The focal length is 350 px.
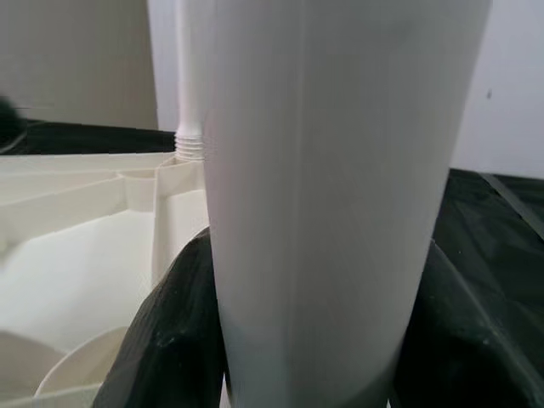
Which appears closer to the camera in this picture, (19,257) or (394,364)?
(394,364)

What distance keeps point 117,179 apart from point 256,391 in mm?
307

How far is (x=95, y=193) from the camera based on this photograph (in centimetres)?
30.5

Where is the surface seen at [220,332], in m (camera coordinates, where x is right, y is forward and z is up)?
(-0.009, 0.062, -0.024)

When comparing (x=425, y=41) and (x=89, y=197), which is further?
(x=89, y=197)

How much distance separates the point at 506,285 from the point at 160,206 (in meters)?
0.28

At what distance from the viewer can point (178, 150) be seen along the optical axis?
1.209 feet

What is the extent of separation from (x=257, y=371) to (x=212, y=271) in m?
0.02

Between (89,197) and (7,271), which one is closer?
(7,271)

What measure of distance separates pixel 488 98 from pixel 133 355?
550 millimetres

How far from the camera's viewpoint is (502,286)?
0.24 metres

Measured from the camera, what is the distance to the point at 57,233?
0.863 ft

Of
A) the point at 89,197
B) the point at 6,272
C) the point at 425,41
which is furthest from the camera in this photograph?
the point at 89,197

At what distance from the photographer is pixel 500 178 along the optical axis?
48.2 cm

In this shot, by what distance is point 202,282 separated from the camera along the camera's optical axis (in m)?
0.06

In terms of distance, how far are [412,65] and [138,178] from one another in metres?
0.33

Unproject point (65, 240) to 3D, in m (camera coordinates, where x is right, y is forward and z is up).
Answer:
(-0.155, 0.255, -0.030)

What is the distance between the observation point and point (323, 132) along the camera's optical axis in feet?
0.16

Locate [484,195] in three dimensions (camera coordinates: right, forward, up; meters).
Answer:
(0.259, 0.417, 0.005)

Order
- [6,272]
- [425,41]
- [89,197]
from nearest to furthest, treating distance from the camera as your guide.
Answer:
[425,41], [6,272], [89,197]

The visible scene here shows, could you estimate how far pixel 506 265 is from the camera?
0.873 ft

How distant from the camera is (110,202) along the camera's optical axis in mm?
307
